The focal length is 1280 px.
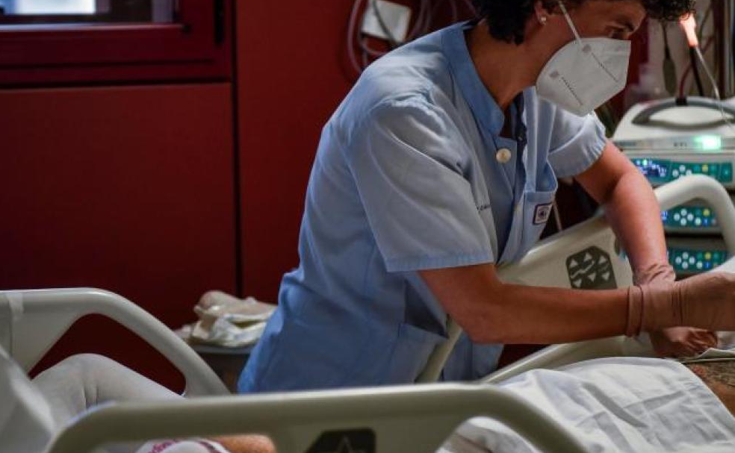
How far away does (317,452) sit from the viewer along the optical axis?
50.4 inches

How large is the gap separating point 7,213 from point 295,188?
846 mm

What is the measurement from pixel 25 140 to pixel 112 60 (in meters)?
0.33

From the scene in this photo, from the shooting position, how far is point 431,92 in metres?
1.99

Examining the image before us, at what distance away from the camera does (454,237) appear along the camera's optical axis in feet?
6.11

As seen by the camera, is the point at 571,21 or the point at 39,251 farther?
the point at 39,251

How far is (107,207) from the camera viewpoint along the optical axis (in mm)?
3708

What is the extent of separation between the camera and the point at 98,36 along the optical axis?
3.64 m

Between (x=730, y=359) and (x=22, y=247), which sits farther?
(x=22, y=247)

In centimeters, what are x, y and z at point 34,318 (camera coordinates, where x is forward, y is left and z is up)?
(193, 50, -14)

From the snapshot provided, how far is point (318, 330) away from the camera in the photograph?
6.83 ft

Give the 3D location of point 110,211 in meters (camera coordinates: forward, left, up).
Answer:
(3.71, 0.74, 0.04)

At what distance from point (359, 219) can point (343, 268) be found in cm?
9

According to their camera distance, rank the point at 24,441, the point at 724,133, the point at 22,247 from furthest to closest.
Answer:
the point at 22,247 → the point at 724,133 → the point at 24,441

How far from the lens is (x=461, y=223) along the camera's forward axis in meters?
1.88

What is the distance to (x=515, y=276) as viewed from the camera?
2.24 metres

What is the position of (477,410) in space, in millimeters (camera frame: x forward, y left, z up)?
(1291, -111, -186)

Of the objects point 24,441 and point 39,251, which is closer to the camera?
point 24,441

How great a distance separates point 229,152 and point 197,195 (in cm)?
16

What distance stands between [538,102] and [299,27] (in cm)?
169

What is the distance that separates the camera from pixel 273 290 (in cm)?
391

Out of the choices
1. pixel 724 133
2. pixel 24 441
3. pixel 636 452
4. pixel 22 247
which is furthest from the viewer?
pixel 22 247

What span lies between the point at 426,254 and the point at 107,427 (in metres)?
0.74
